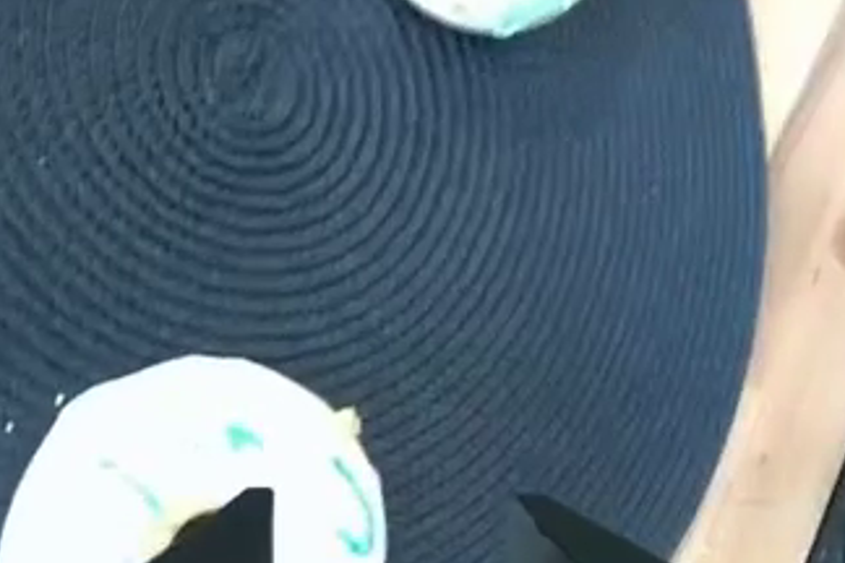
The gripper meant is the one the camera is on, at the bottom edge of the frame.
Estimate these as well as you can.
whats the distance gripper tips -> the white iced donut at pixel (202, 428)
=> 7.4 cm
